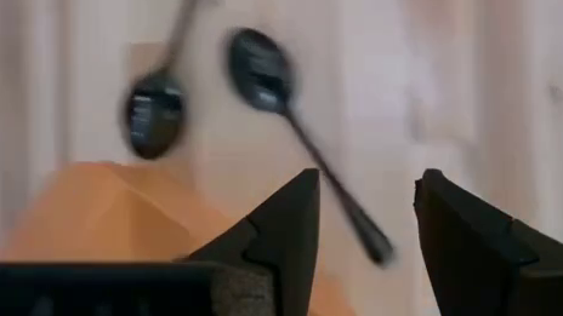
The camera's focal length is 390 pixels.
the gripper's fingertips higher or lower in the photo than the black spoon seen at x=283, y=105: lower
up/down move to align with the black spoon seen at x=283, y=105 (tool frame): 23 mm down
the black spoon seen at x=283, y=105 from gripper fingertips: 146 mm
